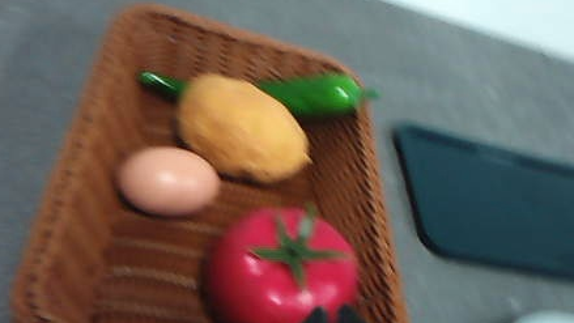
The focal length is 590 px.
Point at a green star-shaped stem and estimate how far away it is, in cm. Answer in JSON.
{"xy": [289, 254], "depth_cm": 31.0}
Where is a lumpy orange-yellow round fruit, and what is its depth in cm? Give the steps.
Pixel: (242, 126)
Edge pixels: (183, 95), (301, 168)
Apparent size = sqrt((301 - 183)^2 + (168 - 95)^2) = 139 px
Actual size ≈ 9.4 cm
Depth = focal length * actual size / apparent size = 590 * 9.4 / 139 = 39.9 cm
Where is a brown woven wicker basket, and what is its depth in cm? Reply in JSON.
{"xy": [55, 305], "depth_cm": 27.0}
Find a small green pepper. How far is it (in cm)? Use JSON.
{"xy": [313, 96], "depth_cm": 44.8}
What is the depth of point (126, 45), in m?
0.410
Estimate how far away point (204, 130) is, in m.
0.391
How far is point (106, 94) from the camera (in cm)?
36.2
